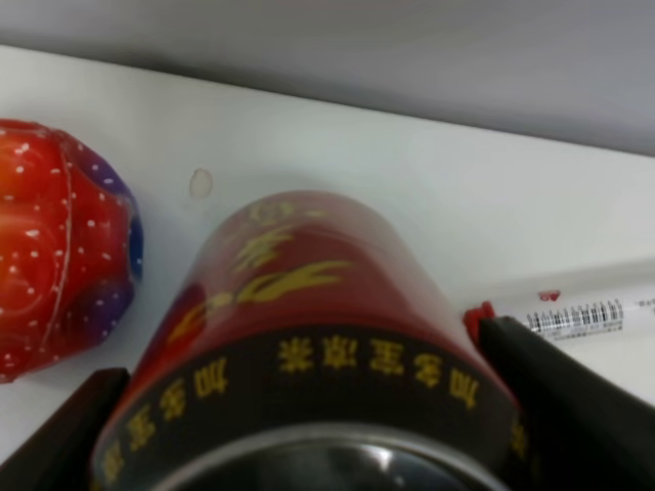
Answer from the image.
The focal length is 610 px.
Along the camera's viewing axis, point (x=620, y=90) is 7.2 in out.
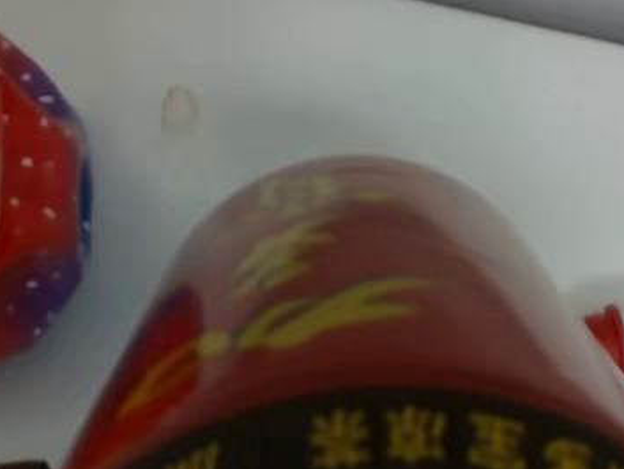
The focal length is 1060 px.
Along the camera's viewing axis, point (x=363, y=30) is 9.8 in out.
